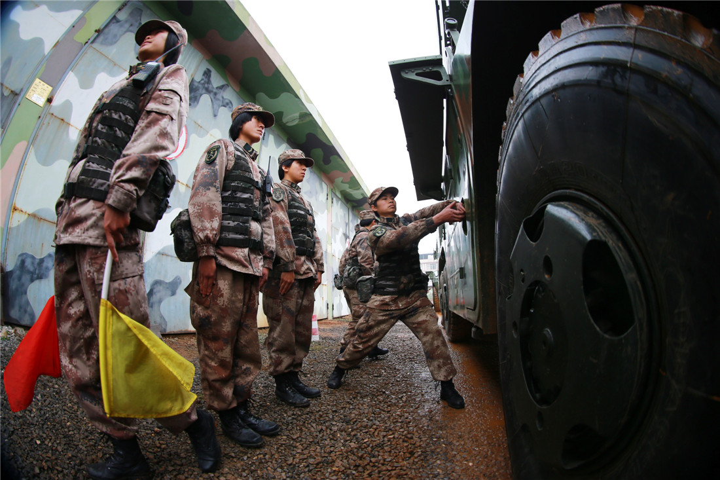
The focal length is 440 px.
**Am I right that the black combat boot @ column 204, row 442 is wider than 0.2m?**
No

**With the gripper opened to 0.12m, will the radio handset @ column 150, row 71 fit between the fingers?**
Yes

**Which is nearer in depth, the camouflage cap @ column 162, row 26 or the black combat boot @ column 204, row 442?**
The black combat boot

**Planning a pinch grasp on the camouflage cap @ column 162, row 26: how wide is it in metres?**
0.20m

